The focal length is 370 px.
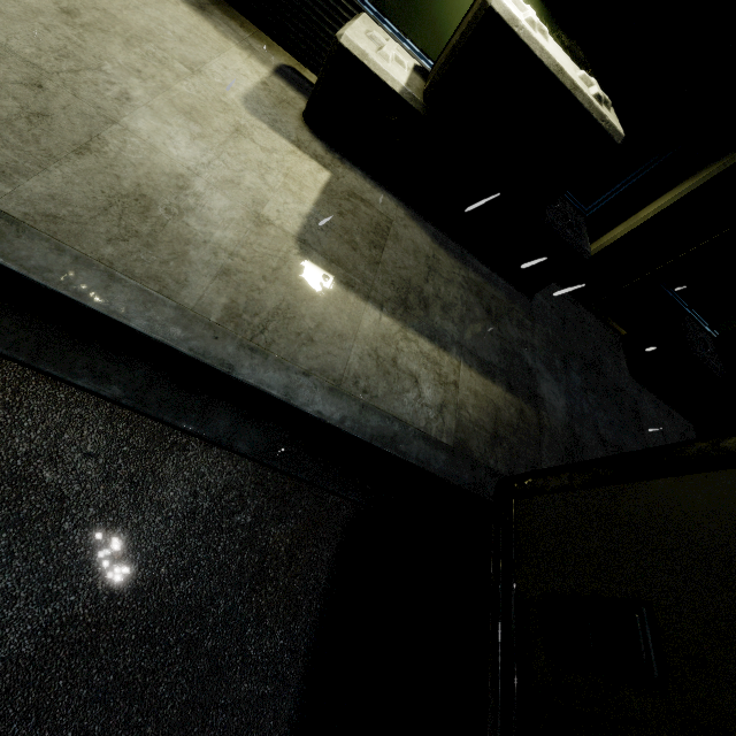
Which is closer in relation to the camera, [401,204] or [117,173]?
[117,173]

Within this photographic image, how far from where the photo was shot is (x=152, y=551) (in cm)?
218

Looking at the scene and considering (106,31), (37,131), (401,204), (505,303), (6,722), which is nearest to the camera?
(6,722)

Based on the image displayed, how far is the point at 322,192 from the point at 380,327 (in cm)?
167

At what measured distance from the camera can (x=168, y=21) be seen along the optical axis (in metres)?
3.82

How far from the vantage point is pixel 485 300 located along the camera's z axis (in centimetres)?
486

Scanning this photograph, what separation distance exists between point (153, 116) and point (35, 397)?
2.57m

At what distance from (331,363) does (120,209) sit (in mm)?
1915

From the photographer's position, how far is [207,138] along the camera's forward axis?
3426 mm

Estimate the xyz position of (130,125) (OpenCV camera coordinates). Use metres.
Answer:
(-1.95, -1.99, 3.03)

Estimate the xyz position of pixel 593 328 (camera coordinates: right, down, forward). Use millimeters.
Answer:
(3931, -690, 6402)

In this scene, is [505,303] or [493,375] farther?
[505,303]

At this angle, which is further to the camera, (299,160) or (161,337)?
(299,160)

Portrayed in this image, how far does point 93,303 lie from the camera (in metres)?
2.30

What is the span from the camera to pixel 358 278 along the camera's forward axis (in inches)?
147

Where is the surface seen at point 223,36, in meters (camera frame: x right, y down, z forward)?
(-1.66, -3.81, 4.22)

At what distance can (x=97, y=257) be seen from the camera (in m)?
2.45

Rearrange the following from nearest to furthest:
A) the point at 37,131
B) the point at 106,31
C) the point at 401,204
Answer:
the point at 37,131 < the point at 106,31 < the point at 401,204

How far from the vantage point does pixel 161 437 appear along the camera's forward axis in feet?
8.04

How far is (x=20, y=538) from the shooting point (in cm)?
191

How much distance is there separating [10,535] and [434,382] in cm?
316

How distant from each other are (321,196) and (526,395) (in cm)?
328

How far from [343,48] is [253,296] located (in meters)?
2.80
